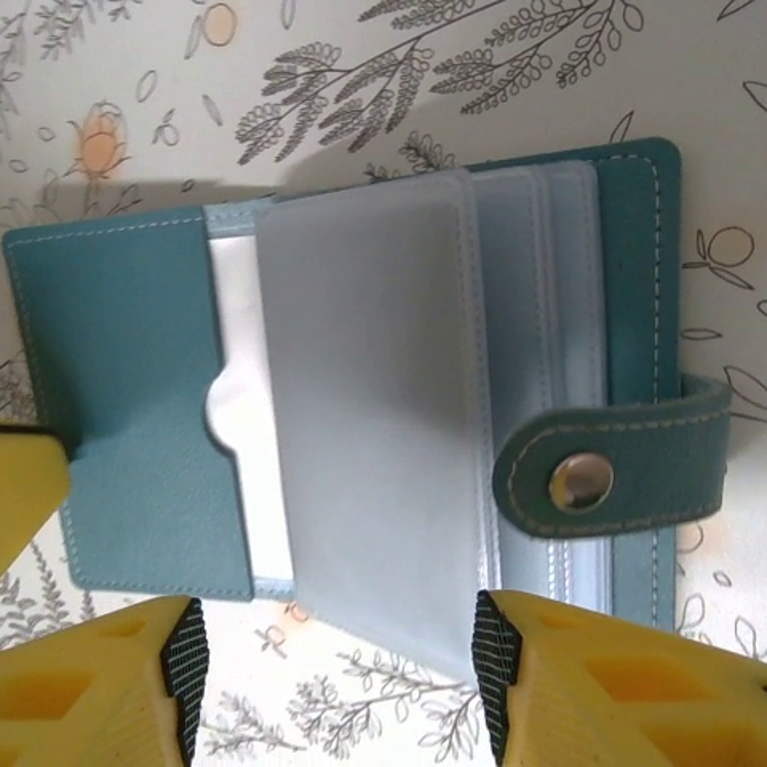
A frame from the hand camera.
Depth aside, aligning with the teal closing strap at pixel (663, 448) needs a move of 4.9 centimetres to the right and 2.3 centimetres up.
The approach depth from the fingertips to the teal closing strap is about 1.1 centimetres.
